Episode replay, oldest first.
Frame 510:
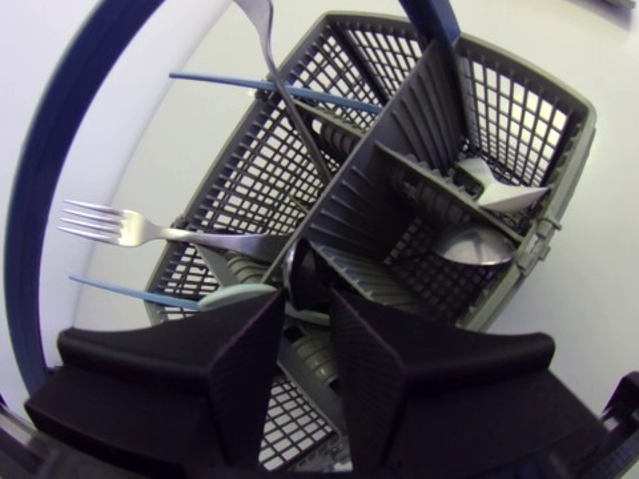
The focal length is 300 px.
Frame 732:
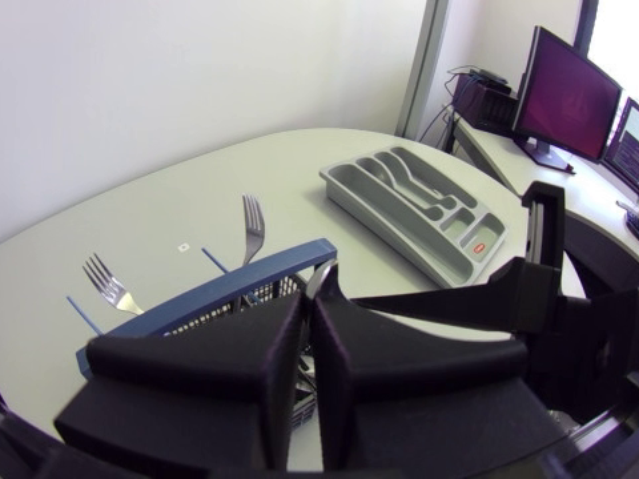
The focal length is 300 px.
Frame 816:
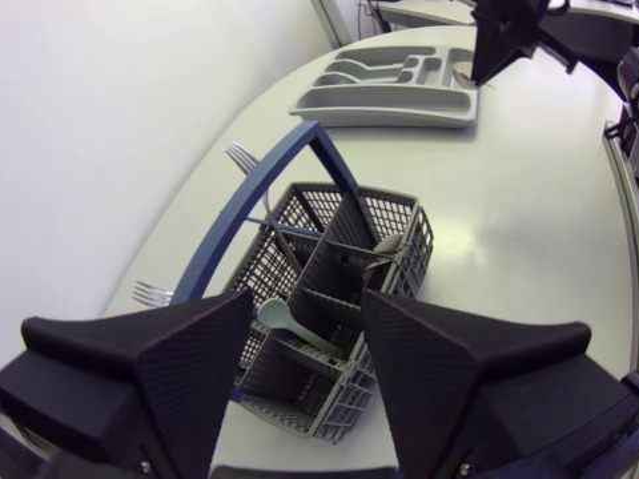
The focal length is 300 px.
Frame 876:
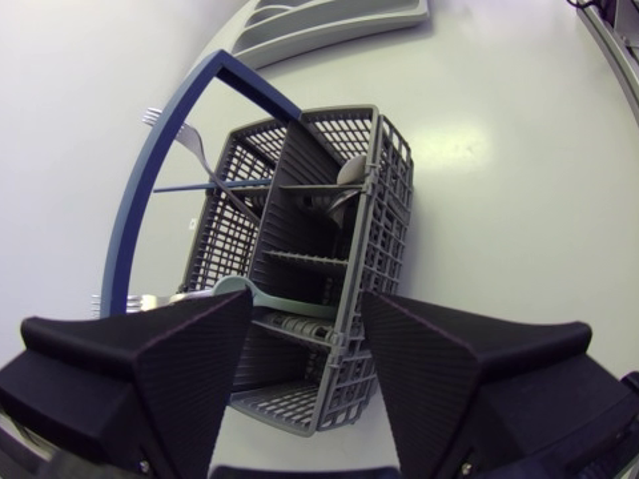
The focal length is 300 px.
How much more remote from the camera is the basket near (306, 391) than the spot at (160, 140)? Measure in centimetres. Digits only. 9.9
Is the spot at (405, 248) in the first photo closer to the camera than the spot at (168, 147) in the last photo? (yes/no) No
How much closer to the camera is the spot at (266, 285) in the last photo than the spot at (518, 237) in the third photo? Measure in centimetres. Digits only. 9.4
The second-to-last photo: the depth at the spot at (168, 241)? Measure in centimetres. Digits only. 57.8
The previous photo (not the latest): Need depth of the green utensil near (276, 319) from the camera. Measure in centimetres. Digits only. 23.5
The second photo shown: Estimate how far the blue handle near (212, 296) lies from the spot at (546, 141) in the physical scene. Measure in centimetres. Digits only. 135.9
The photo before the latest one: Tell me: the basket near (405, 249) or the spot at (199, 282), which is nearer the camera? spot at (199, 282)
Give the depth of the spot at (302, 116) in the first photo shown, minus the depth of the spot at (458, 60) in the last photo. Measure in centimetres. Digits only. -14.1
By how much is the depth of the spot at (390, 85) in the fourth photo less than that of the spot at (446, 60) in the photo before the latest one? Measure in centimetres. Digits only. 17.1
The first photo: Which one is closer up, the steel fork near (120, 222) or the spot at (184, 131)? steel fork near (120, 222)
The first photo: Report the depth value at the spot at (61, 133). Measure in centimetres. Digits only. 4.2
